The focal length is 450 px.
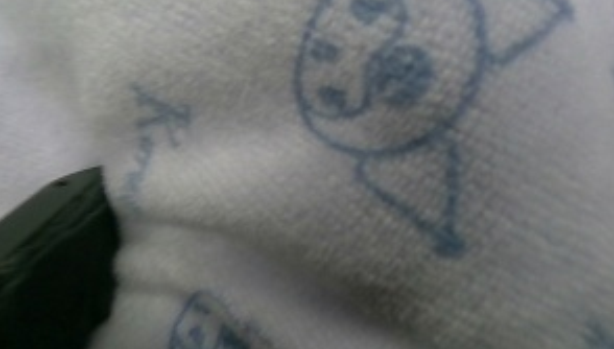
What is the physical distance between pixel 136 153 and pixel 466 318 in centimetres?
5.8

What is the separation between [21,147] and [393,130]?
0.243ft

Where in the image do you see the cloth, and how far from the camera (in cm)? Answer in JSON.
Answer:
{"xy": [372, 199], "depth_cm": 6.5}

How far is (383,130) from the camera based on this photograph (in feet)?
0.210

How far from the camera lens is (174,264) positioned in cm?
7.6

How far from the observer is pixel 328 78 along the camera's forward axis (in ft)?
0.214

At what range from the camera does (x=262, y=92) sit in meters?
0.069

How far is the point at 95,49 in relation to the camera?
0.248ft

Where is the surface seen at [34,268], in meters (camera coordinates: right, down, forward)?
(-0.039, 0.013, 0.063)

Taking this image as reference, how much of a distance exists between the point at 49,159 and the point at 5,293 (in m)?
0.037

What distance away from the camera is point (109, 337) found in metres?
0.078

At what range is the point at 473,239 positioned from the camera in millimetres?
65

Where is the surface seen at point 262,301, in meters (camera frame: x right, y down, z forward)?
(-0.007, 0.020, 0.072)

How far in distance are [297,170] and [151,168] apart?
0.084ft

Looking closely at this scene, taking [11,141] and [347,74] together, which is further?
[11,141]

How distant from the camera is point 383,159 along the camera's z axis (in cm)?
6.5
